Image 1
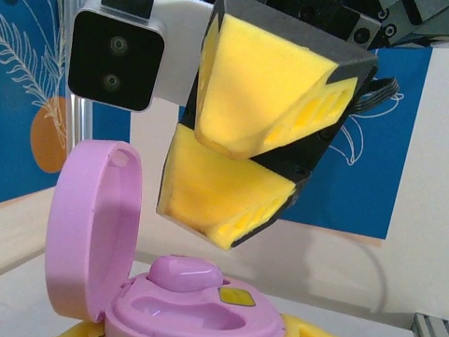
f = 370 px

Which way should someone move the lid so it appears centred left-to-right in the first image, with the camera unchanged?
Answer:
Right.
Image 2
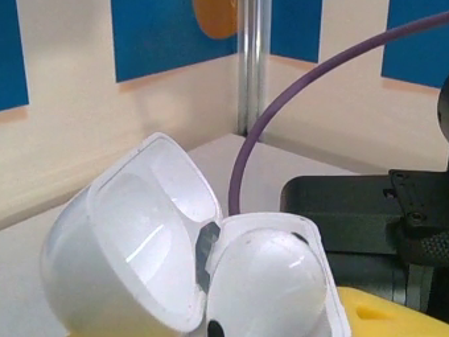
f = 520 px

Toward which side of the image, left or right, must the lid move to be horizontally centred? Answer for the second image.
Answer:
Right.
